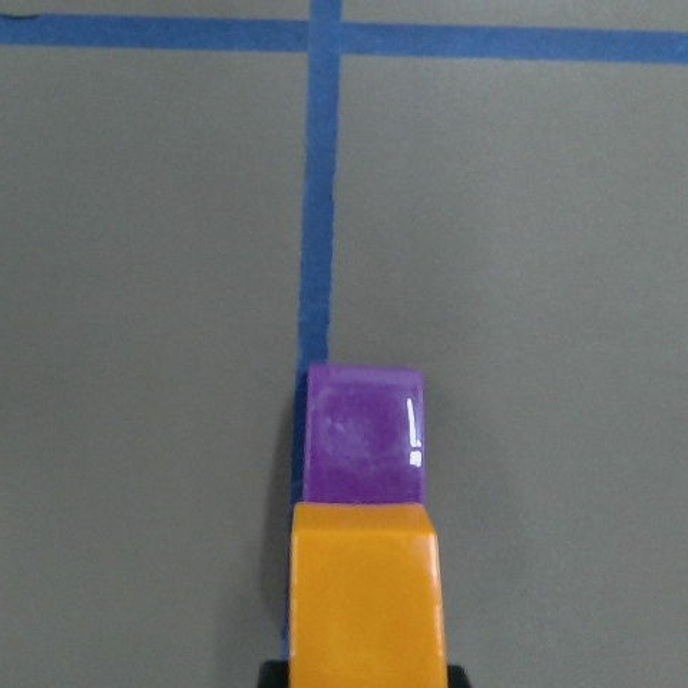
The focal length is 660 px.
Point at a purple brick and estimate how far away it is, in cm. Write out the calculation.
Location: (366, 412)
Endpoints: (307, 434), (423, 434)
Span in the image = 423 − 307 = 116 px
True span ≈ 3.1 cm
Distance from the camera = focal length × true span / span in the image = 660 × 3.1 / 116 = 17.6 cm
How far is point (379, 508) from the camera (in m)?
0.15
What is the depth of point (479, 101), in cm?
20.3
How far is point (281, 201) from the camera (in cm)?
20.3
